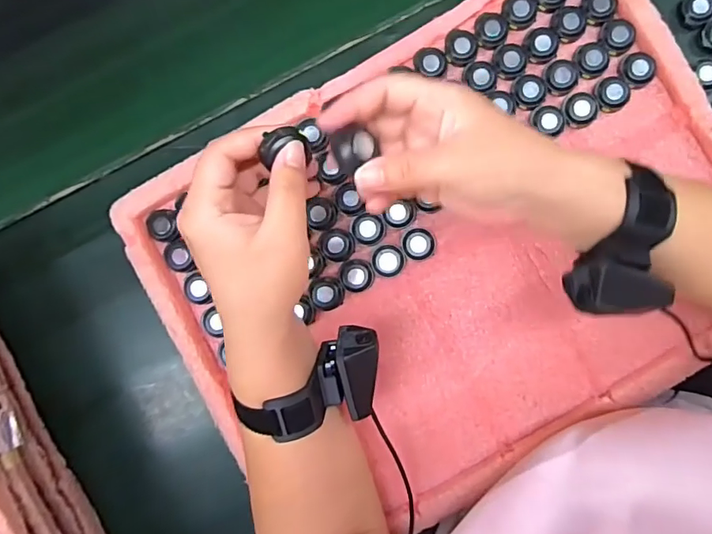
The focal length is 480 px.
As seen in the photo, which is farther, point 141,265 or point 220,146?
point 141,265

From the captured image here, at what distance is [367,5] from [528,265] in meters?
0.304

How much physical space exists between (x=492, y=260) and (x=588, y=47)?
0.673ft

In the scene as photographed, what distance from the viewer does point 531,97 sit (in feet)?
1.290

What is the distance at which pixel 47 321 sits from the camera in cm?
50.8

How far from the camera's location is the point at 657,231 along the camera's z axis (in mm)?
261

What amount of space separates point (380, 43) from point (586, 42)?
18.9 centimetres

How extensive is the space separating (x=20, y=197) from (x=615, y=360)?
0.605 metres

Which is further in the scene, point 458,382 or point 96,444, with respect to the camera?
point 96,444

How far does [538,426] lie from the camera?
1.343ft

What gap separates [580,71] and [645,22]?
0.227ft

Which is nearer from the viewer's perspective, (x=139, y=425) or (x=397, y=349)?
(x=397, y=349)

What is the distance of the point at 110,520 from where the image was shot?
49.9 centimetres

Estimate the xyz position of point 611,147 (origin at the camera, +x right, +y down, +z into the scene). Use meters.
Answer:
(0.227, -0.106, 0.392)

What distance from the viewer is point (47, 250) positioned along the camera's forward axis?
512mm

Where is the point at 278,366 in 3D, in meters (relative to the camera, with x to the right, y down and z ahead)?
(-0.044, 0.060, 0.311)

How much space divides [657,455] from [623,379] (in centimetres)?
11.6

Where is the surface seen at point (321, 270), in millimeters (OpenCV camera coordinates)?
(-27, 2, 433)

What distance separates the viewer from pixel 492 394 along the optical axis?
41.5 cm

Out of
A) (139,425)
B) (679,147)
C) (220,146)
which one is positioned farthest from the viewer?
(139,425)

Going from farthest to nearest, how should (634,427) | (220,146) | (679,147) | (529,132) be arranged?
(679,147)
(634,427)
(220,146)
(529,132)

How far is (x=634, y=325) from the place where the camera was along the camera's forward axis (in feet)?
1.280

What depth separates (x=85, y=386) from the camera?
508mm
